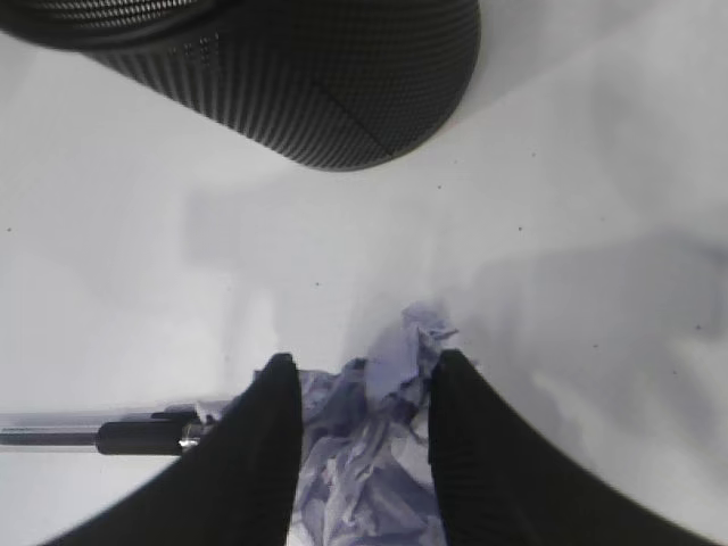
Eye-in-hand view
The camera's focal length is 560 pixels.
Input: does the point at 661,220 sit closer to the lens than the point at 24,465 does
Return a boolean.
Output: true
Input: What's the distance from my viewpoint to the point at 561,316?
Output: approx. 152 millimetres
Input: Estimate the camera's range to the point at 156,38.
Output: approx. 73 millimetres
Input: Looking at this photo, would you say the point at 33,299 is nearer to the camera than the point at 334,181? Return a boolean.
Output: false
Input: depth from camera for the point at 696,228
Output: approx. 144 millimetres
